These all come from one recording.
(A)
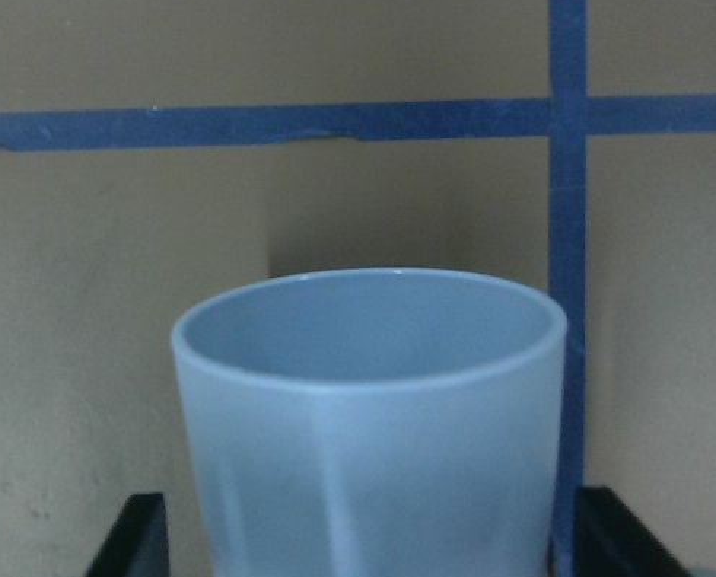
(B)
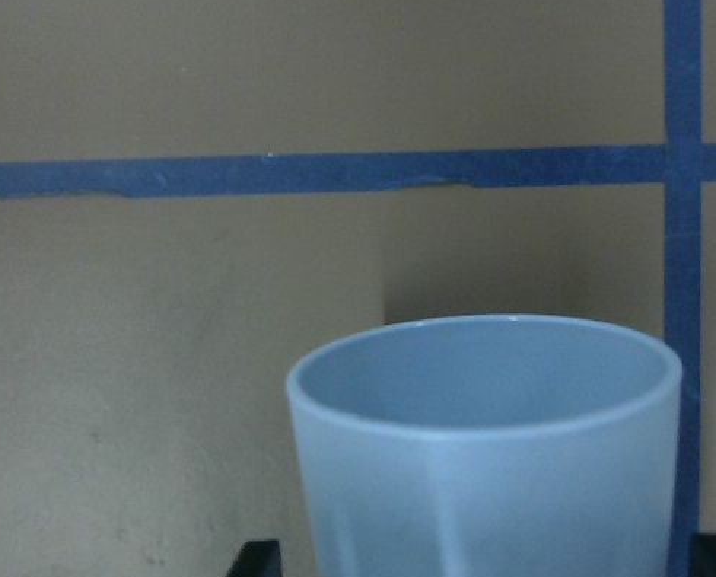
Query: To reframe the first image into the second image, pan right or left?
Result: left
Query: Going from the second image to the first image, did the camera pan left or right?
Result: right
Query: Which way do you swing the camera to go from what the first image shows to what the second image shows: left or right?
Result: left
